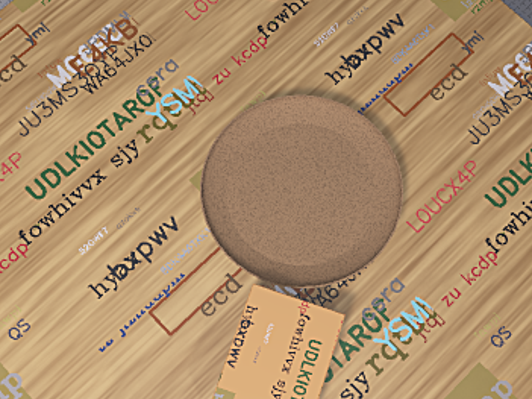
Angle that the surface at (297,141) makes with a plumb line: 90 deg
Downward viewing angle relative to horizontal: 72 deg
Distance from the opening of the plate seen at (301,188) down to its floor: 1.2 centimetres
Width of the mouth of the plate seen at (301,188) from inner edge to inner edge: 17.1 centimetres
